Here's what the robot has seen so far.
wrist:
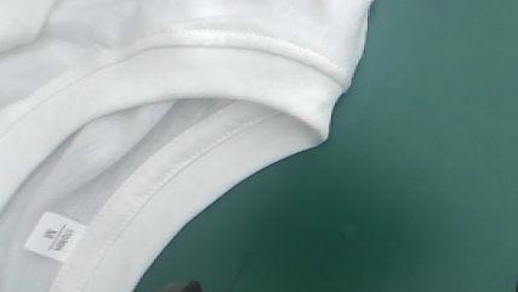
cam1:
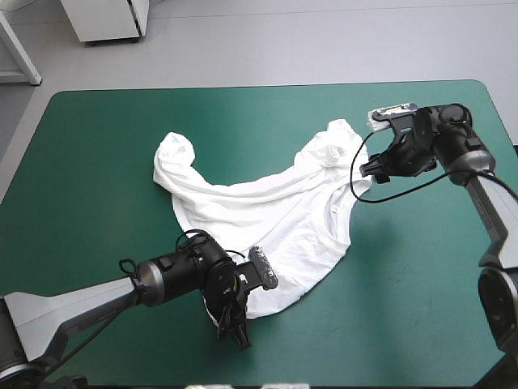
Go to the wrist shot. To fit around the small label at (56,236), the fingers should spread 15 mm.
